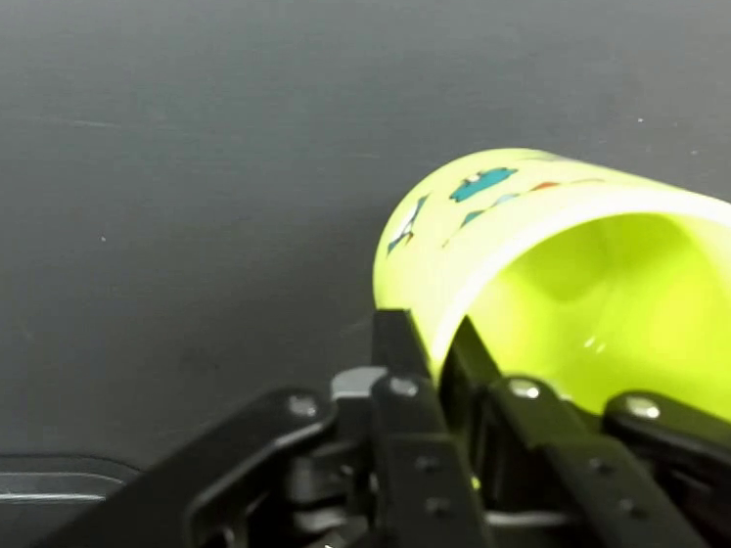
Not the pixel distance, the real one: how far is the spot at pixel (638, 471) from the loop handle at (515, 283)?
This photo doesn't show any loop handle.
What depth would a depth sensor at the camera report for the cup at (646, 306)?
22.1 cm.
